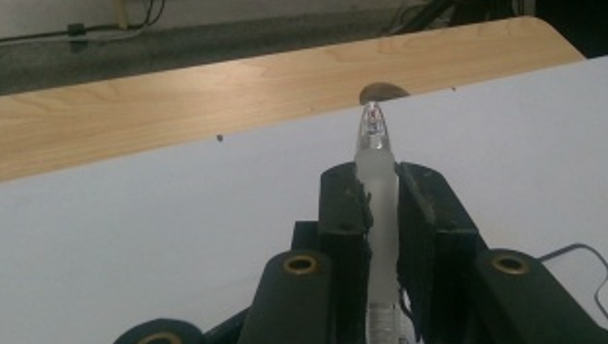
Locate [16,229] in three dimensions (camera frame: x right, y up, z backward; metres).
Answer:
(-0.163, -0.033, -0.251)

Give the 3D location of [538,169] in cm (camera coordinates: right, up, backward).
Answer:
(18.0, 0.2, -31.3)

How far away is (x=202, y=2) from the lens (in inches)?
62.53

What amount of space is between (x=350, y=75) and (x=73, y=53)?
126.7 cm

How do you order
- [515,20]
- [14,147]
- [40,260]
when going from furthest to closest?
[515,20], [14,147], [40,260]

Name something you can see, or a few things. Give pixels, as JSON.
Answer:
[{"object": "clear pen", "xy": [376, 169]}]

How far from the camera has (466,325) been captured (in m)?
0.078

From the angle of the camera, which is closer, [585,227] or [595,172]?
[585,227]

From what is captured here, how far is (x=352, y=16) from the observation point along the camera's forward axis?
163.3cm

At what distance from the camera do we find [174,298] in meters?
0.233

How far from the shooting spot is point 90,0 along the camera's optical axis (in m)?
1.546

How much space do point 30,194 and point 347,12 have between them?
1550 millimetres

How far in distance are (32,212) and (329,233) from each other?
24.3 cm

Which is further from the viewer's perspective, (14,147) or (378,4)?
(378,4)

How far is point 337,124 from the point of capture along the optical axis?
1.058ft

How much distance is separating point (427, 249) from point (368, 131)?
0.133 ft

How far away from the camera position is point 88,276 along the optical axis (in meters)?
0.237

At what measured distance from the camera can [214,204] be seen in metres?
0.271
